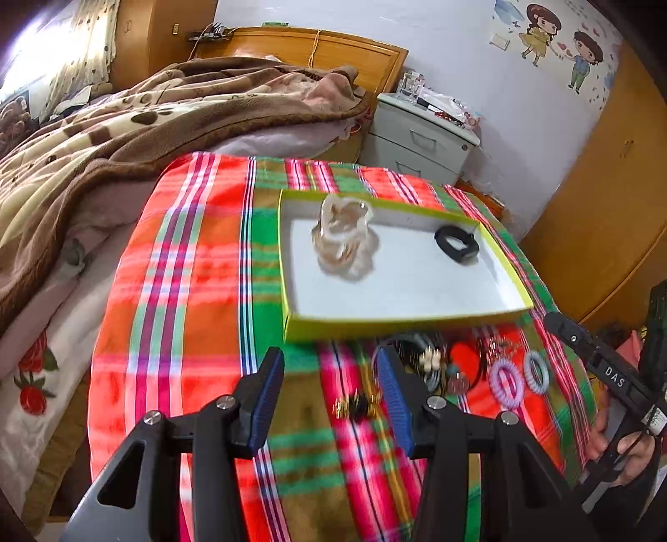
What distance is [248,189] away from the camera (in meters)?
0.273

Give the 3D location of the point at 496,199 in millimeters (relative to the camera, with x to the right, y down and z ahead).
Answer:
(850, -442, 1053)

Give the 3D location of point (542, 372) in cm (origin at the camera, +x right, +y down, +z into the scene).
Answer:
(25.5, 10.3, 21.5)

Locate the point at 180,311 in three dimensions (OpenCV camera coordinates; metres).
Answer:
(-0.111, 0.019, 0.168)

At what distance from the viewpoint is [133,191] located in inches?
11.62

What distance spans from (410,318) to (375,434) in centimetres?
8.5

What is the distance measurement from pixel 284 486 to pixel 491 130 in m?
1.499

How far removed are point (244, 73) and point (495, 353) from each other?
1.323 metres

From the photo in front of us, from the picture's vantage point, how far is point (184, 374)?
0.460 feet

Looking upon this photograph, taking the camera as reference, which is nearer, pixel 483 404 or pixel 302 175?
pixel 483 404

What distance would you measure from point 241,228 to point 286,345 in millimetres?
126

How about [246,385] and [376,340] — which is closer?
[246,385]

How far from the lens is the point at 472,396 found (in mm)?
182

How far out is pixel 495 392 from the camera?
0.613ft

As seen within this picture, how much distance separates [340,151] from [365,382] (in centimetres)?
82.4

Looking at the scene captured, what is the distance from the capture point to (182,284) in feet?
0.594

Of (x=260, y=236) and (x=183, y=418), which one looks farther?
(x=260, y=236)

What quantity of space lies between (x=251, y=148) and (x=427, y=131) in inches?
25.44

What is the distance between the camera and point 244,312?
18.3 centimetres

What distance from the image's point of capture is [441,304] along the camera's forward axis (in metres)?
0.236

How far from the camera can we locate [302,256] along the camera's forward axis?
0.231 meters

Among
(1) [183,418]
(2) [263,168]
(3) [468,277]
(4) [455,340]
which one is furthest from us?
(2) [263,168]

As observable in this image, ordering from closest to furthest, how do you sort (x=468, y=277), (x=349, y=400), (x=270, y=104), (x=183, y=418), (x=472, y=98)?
(x=183, y=418), (x=349, y=400), (x=468, y=277), (x=270, y=104), (x=472, y=98)
